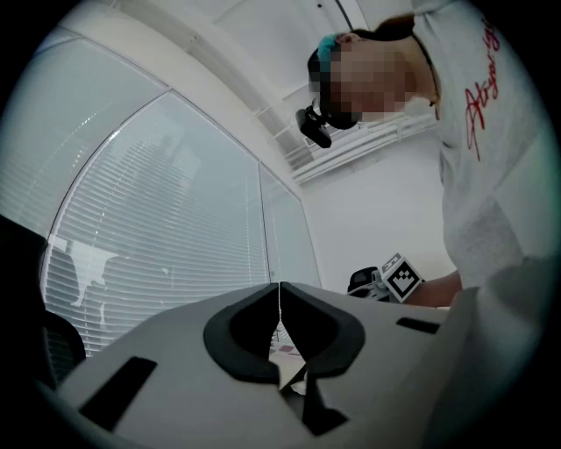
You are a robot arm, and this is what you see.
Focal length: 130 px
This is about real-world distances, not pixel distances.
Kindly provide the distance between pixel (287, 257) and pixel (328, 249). about 98 cm
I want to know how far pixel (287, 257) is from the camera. about 120 cm
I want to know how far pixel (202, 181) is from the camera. about 69 cm
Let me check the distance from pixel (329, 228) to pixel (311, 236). about 32 cm
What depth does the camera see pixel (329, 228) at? about 203 cm
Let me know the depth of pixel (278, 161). about 193 cm
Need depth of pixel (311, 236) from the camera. about 201 cm
